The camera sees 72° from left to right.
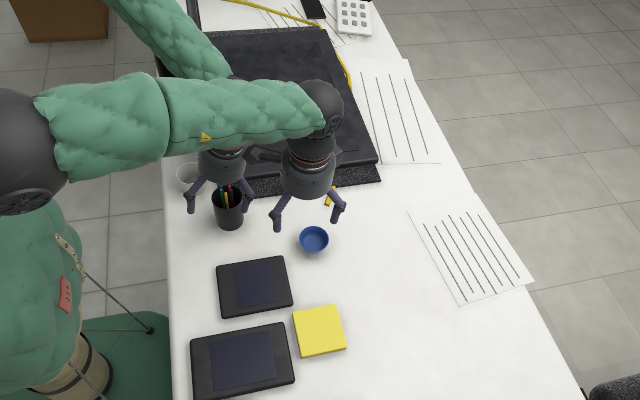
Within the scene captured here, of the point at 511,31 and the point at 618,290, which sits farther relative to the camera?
the point at 511,31

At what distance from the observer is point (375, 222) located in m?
1.146

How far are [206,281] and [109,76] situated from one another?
1914 millimetres

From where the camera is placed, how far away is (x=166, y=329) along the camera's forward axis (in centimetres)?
150.3

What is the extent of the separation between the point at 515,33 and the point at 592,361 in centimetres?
226.8

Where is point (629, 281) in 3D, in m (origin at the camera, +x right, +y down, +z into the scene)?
(1.399, 0.368, 2.002)

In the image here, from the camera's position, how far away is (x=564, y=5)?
3.399 meters

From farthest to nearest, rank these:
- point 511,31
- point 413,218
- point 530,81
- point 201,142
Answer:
point 511,31 → point 530,81 → point 413,218 → point 201,142

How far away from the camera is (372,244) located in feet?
3.630

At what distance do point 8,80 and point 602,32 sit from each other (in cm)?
385.7

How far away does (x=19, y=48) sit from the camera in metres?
2.513

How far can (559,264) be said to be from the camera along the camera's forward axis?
2019 mm

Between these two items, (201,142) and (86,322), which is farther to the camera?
(86,322)

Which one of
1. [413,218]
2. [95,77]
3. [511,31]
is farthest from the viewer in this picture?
[511,31]

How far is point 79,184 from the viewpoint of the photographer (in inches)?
79.46

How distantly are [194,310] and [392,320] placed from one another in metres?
0.438

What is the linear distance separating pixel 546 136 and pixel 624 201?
519mm

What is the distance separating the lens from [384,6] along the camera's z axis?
10.309 ft

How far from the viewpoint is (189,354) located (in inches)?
35.83

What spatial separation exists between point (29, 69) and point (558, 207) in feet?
9.475

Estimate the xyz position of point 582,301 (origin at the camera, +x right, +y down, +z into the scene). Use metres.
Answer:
(1.137, 0.440, 1.919)

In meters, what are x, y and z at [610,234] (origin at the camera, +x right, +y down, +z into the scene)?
(1.409, 0.167, 2.148)

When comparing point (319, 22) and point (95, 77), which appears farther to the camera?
point (95, 77)
